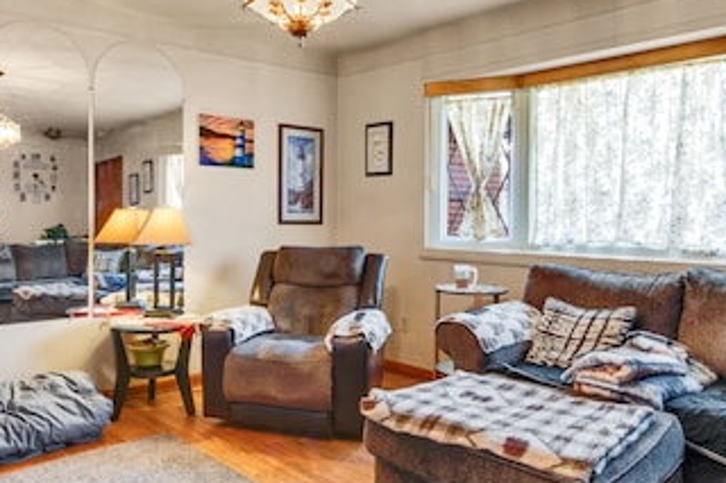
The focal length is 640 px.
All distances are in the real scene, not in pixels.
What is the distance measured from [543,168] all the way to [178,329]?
8.10 feet

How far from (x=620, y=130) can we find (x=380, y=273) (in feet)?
5.30

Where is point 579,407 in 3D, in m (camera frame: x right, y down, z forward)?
(0.73, 0.57, 2.28)

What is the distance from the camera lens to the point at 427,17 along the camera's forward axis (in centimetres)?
424

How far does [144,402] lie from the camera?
3.86m

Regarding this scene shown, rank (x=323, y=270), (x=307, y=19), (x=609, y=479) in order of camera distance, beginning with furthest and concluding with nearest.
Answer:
(x=323, y=270), (x=307, y=19), (x=609, y=479)

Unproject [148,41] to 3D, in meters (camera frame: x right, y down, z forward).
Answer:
(-1.39, -1.29, 3.98)

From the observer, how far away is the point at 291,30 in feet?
7.38

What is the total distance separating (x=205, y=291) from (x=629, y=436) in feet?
9.77

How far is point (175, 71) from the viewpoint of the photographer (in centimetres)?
411

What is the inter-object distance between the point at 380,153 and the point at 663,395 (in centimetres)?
285

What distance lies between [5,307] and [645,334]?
130 inches

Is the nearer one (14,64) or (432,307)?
(14,64)

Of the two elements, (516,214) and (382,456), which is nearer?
(382,456)

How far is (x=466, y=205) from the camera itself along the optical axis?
14.8 ft

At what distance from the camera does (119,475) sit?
276cm

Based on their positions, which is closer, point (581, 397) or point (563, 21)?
point (581, 397)

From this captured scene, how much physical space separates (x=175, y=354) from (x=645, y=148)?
10.1ft

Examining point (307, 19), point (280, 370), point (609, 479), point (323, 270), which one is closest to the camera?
point (609, 479)

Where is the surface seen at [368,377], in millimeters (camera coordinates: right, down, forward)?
(14, 709, 3356)

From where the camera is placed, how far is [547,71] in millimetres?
4077

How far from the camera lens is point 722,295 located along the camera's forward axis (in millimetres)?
2935

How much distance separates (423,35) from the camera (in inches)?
180
